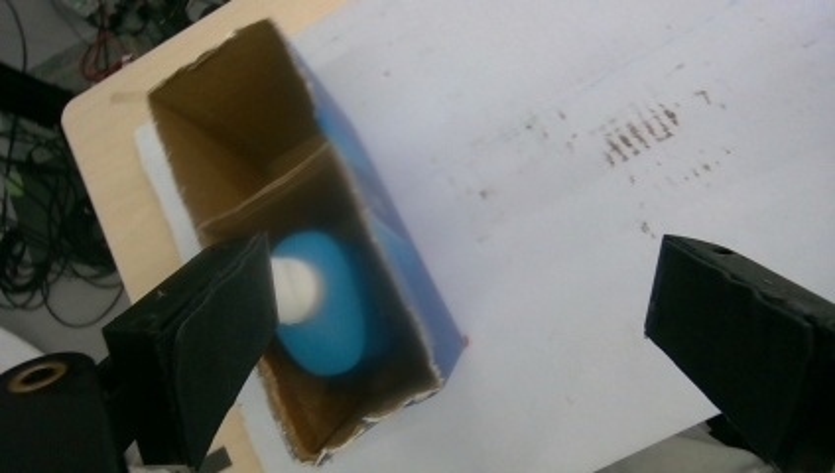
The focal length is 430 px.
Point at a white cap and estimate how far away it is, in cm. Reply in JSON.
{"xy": [296, 280], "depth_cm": 21.0}
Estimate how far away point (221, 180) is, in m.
0.317
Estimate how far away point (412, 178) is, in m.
0.409
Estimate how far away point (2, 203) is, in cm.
122.6
